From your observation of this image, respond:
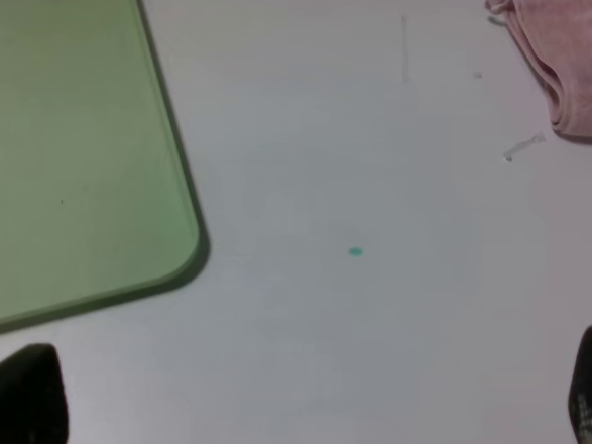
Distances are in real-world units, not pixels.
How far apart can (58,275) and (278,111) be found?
0.209 meters

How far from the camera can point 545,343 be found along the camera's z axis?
1.280 feet

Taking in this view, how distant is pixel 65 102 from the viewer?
1.602 ft

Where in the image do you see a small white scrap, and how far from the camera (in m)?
(521, 146), 0.478 m

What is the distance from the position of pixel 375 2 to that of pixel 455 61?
3.88 inches

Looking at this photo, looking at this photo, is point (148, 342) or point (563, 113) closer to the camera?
point (148, 342)

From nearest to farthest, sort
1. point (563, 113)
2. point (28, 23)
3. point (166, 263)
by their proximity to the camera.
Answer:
point (166, 263) < point (563, 113) < point (28, 23)

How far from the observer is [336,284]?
1.342ft

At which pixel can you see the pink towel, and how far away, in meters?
(571, 67), 0.491 meters

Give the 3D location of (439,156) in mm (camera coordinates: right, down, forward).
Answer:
(109, -50, 471)

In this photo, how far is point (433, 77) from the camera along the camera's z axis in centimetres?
51.8

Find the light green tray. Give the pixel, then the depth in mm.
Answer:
[78,138], 468 mm

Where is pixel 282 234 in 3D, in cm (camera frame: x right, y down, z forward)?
(-0.9, 0.9, 42.9)

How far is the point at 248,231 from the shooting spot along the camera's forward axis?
43.0cm

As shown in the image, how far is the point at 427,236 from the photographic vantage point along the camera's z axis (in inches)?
16.97

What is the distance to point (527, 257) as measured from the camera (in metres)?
0.424

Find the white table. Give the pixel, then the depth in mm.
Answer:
(370, 369), 377 mm

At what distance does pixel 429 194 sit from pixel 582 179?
0.116 m

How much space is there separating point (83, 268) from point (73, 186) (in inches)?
2.78

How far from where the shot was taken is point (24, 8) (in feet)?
1.793

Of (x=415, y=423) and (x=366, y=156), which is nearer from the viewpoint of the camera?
(x=415, y=423)
